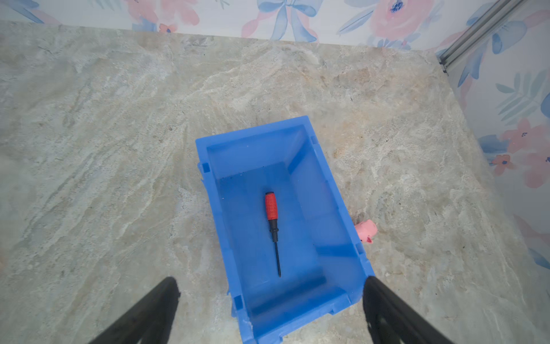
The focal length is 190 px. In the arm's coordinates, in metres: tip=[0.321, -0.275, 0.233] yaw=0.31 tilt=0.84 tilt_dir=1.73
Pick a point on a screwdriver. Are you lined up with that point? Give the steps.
Screwdriver: pixel (270, 196)
Going straight down, the gripper lands at: (246, 264)
Gap right in the picture ≈ 0.033 m
Gap up in the picture ≈ 0.093 m
Picture right, in the arm's axes = (cos(yaw), sin(yaw)) = (cos(0.31), sin(0.31)) = (0.952, 0.305)
Picture up, in the arm's axes = (-sin(yaw), cos(yaw)) = (-0.305, 0.952)
Move = gap right · picture right + gap up · picture up = 0.033 · (0.952, 0.305) + 0.093 · (-0.305, 0.952) = (0.003, 0.099) m
Goal = tip + move = (0.321, -0.275) + (0.003, 0.099) = (0.324, -0.176) m
Distance to move = √(0.003² + 0.099²) = 0.099 m
Lined up (within 0.02 m)? 0.099 ≥ 0.02, so no
